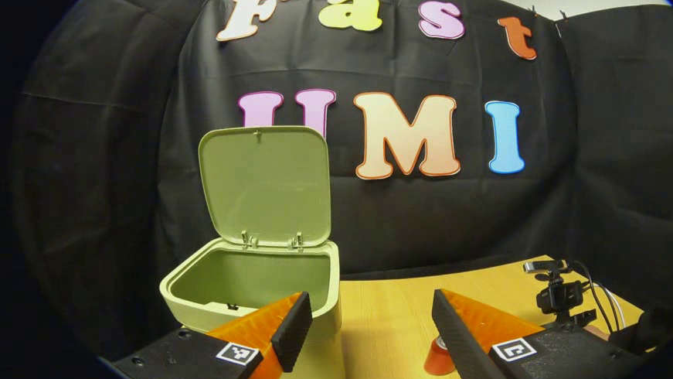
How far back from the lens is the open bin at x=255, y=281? 365 millimeters.
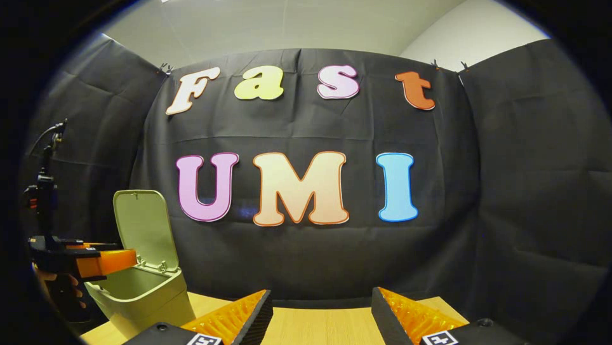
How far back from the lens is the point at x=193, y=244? 806 millimeters.
